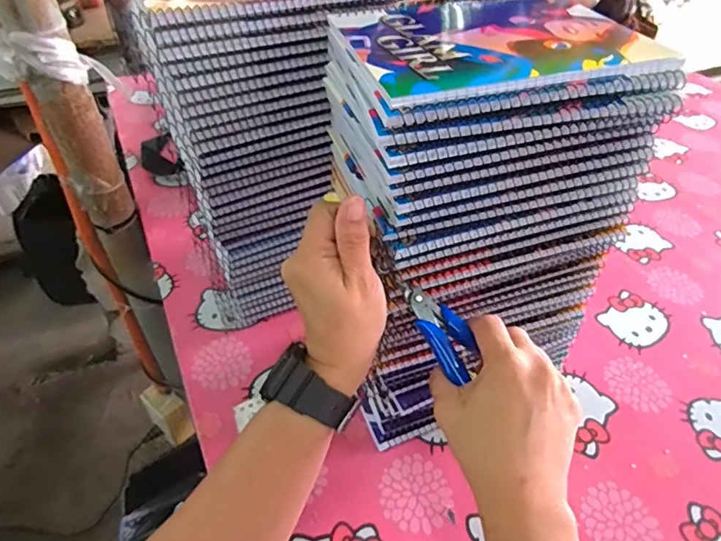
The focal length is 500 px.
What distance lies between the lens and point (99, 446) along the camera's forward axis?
1.436m

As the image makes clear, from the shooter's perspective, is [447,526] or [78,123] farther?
[78,123]

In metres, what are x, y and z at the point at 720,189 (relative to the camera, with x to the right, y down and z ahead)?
(0.583, -0.132, 0.766)

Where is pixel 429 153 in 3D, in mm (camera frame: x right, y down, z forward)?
(40, -67, 282)

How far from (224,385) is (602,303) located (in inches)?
17.71

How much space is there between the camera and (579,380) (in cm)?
52.8

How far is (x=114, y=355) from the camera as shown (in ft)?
5.264

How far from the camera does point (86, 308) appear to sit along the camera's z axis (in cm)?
170.8

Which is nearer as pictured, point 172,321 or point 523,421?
point 523,421

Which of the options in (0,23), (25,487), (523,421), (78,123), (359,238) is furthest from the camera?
(25,487)

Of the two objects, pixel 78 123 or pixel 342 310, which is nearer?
pixel 342 310

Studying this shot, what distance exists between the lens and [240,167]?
1.515 ft

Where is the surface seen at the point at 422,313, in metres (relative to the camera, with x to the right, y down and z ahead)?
(0.042, 0.028, 0.331)

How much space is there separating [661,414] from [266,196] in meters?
0.453

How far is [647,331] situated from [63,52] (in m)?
0.738

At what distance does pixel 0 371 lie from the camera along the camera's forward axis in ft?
5.209

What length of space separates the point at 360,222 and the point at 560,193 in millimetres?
145

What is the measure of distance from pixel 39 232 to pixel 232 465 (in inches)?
67.40

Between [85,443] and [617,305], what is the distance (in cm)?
140.8

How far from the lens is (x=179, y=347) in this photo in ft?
1.906

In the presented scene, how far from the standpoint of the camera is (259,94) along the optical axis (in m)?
0.424

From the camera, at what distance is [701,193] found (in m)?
0.758

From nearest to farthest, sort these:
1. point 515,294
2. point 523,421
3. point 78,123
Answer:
1. point 523,421
2. point 515,294
3. point 78,123
